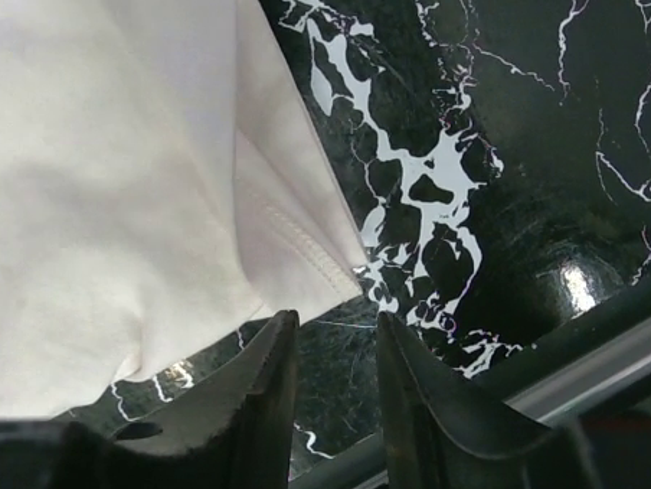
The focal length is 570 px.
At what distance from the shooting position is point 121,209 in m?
0.181

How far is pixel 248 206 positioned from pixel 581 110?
130mm

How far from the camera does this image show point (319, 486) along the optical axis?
25.4 cm

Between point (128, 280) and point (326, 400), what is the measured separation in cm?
9.7

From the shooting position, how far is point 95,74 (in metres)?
0.166

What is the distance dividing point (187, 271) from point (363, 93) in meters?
0.084

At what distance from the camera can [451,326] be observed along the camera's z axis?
233mm

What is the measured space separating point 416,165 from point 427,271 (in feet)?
0.143

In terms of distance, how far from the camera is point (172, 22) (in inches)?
5.99

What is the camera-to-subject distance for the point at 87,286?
0.605 feet

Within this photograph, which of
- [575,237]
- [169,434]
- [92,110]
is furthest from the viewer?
[575,237]

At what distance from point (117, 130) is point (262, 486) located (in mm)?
121

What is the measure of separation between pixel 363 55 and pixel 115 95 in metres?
0.079

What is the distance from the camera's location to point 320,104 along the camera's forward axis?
0.622 ft

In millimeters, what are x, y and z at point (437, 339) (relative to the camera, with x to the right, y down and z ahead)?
(47, 40, 235)

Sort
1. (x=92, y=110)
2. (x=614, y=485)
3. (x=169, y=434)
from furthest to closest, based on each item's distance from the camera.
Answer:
(x=92, y=110), (x=169, y=434), (x=614, y=485)

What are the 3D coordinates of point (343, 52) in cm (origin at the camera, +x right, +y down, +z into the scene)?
(0.6, -6.2, 18.5)

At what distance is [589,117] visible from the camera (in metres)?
0.209

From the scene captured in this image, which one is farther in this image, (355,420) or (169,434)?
(355,420)

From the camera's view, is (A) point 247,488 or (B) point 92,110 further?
(B) point 92,110

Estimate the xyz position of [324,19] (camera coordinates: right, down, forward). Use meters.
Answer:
(0.000, -0.071, 0.180)

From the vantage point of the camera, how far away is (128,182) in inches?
7.04

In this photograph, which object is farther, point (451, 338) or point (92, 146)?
point (451, 338)
